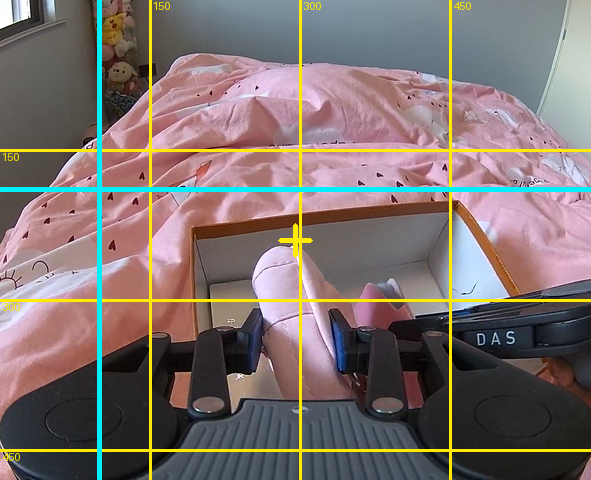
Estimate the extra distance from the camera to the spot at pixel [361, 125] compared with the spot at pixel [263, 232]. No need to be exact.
Around 11 in, I think.
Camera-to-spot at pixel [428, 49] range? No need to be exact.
It's roughly 63 in from the lens.
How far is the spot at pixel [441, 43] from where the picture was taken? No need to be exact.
Depth: 61 in.
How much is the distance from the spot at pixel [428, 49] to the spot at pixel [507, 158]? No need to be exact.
Looks like 58 in.
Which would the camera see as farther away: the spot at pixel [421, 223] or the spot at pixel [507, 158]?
Farther: the spot at pixel [507, 158]
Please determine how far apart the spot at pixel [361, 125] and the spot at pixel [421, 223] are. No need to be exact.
13 in or so.
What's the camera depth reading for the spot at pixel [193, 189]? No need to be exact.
17 in, roughly.
